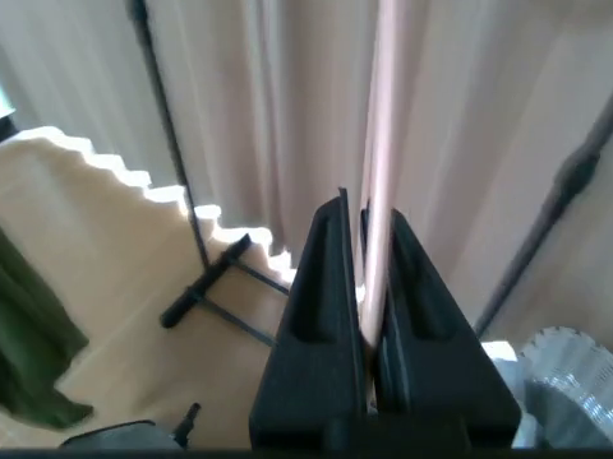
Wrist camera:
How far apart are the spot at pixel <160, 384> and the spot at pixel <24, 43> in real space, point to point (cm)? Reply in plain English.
They're about 101.9 centimeters apart.
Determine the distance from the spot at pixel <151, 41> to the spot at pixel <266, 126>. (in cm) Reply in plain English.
Looks like 31.4 centimeters.
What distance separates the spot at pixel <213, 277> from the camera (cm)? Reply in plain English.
Roughly 126.3 centimeters from the viewpoint.
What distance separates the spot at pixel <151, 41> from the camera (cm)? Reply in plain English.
Approximately 93.5 centimeters.
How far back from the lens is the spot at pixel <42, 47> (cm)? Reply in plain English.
The camera is 117.0 centimeters from the spot at pixel <42, 47>.
